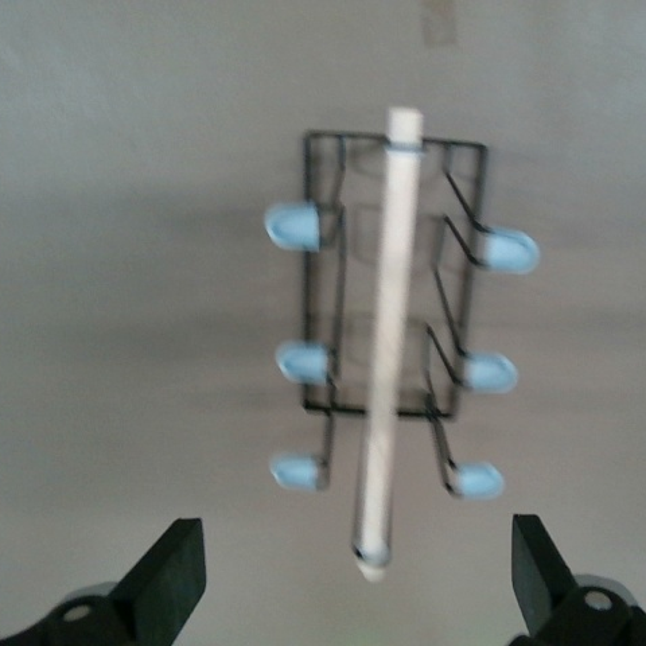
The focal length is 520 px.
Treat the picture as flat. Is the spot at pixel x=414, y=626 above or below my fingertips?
Below.
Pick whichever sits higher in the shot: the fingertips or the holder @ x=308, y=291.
The holder @ x=308, y=291.
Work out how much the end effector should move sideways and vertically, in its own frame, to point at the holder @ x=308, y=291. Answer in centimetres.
5.8 centimeters to the left and 7.0 centimeters up.
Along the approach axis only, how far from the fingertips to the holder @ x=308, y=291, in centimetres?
About 26.4 centimeters.
